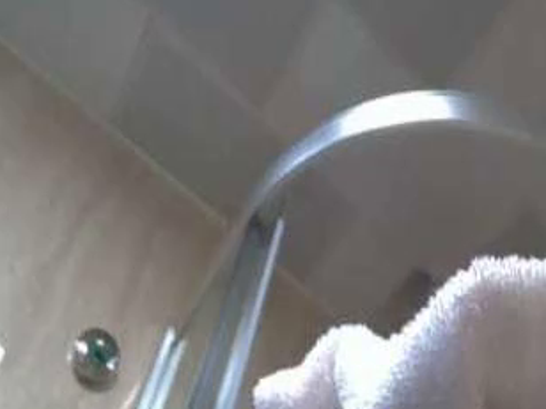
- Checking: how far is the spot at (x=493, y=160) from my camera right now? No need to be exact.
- about 1.31 m
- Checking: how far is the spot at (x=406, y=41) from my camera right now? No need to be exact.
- about 1.26 m
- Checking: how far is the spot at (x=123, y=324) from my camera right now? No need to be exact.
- about 1.32 m
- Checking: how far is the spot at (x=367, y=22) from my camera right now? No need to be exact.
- about 1.27 m
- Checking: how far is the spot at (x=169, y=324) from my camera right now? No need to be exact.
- about 1.38 m
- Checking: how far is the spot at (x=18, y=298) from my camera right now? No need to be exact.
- about 1.24 m
